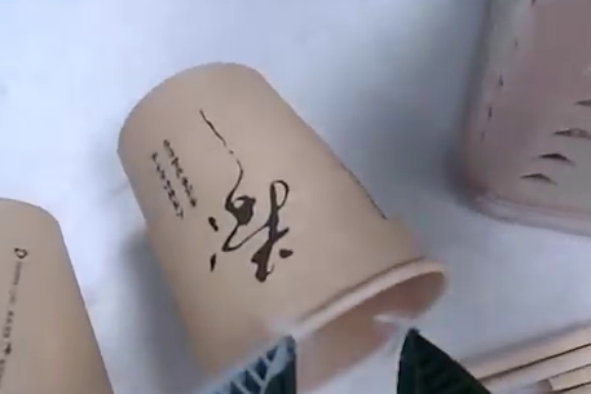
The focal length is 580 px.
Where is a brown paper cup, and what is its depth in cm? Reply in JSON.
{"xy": [272, 242], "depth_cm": 13.4}
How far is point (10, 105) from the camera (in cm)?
23.0
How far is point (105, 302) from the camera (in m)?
0.209
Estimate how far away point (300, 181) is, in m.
0.142
